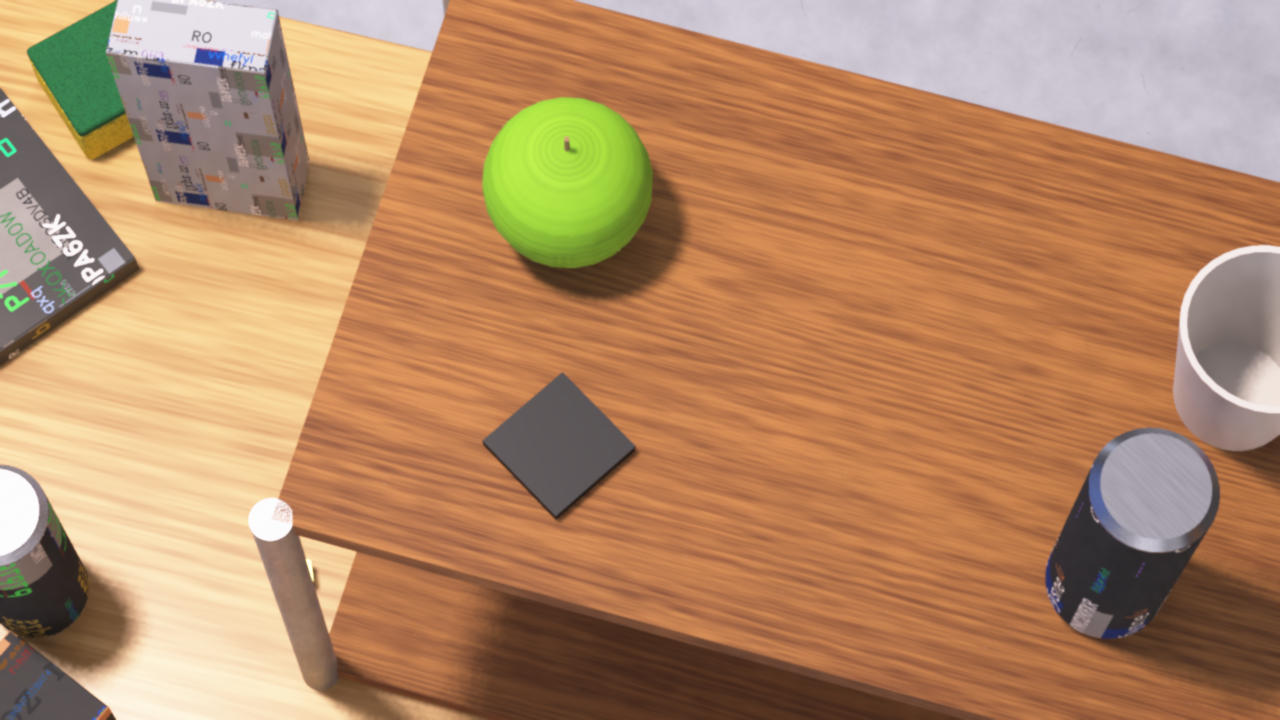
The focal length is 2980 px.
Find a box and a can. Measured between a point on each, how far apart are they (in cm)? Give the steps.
Box: at (211, 104), depth: about 153.5 cm
Can: at (1131, 532), depth: about 119.0 cm
Difference in the image plane: about 46.2 cm
Depth difference = 153.5 - 119.0 = 34.5 cm
Total distance = sqrt(difference in the image plane^2 + depth difference^2) = sqrt(46.2^2 + 34.5^2) = 57.7 cm
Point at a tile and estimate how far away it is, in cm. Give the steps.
Pixel: (559, 445)
Edge pixels: (518, 480), (599, 410)
Apparent span = sqrt((599 - 518)^2 + (480 - 410)^2) = 107 px
Actual span: about 4.9 cm
Distance = focal length * actual span / apparent span = 2980 * 4.9 / 107 = 136.5 cm
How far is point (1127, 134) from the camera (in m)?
2.509
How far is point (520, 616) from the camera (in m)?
1.566
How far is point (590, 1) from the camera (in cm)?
254.8
